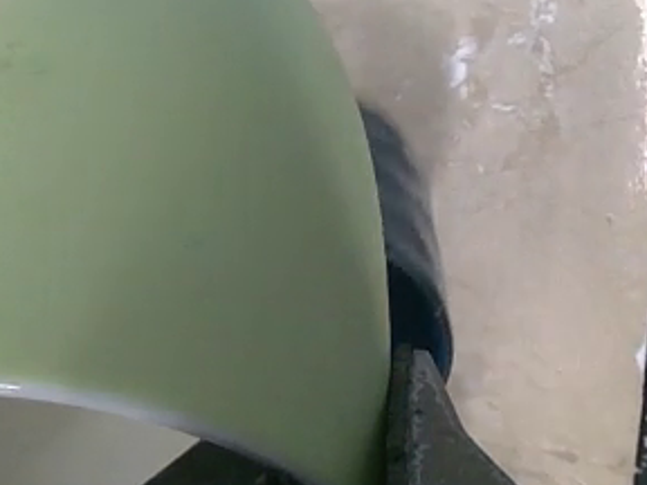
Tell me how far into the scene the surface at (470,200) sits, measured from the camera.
About 33.3 cm.

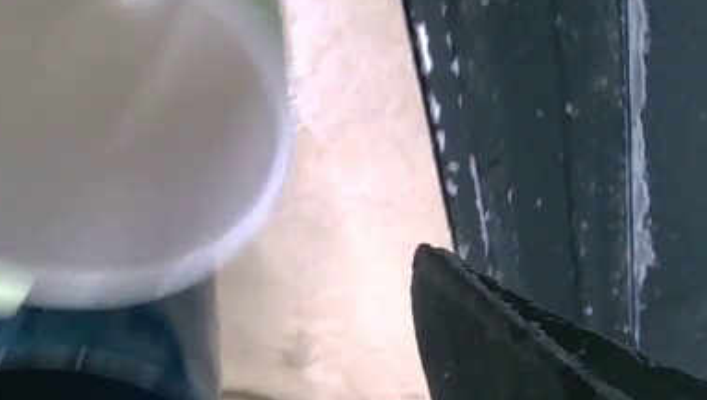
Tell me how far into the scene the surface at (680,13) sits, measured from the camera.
About 24.6 cm.

